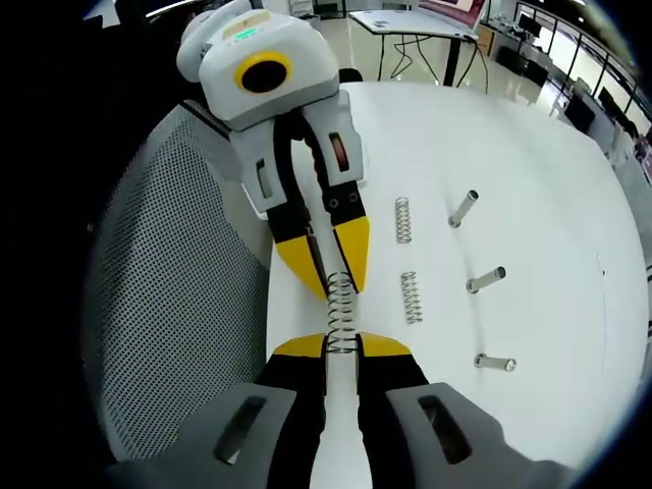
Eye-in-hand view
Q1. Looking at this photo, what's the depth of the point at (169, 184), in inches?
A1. About 6.2 in.

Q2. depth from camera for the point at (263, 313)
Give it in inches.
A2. About 9.8 in.

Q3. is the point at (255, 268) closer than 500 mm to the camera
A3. Yes.

